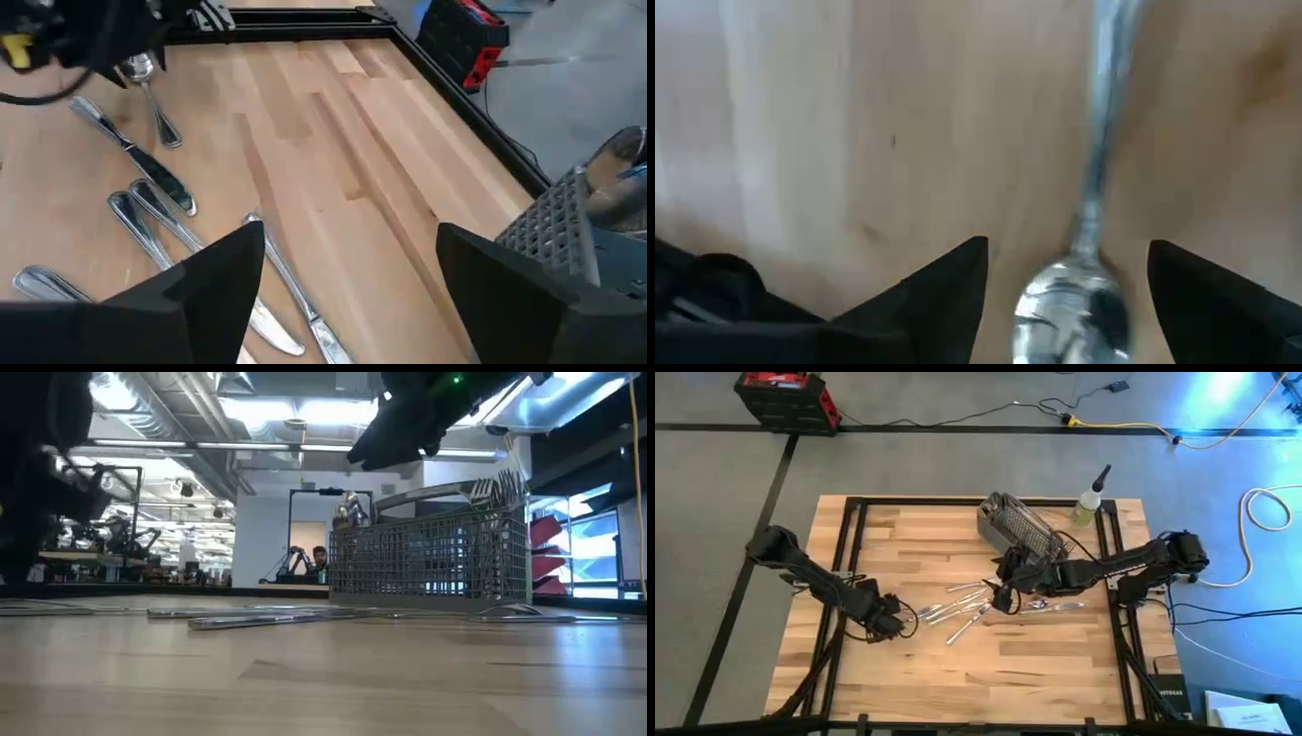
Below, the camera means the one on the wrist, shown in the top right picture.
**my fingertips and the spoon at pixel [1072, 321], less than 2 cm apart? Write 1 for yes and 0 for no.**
0

